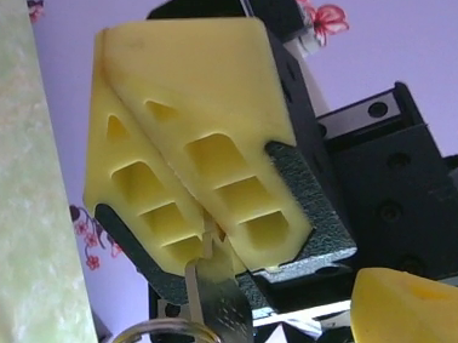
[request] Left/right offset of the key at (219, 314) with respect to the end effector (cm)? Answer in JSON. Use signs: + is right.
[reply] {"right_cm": 1.0}
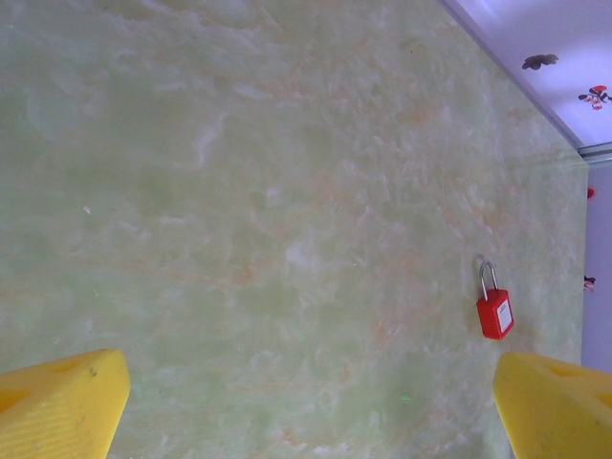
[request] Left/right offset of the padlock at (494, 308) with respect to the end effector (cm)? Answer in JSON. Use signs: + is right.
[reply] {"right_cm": 20.3}
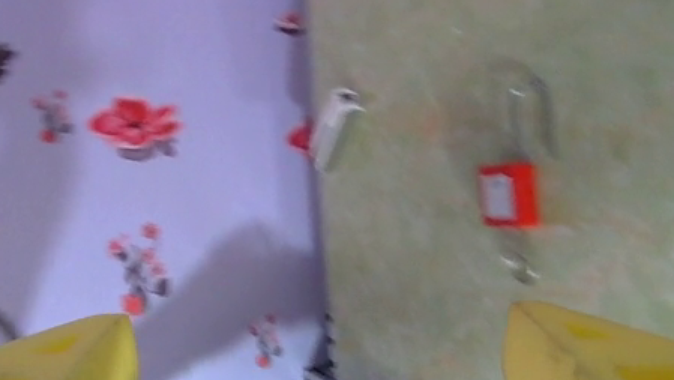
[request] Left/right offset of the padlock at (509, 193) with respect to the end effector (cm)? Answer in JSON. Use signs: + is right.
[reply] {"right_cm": 14.2}
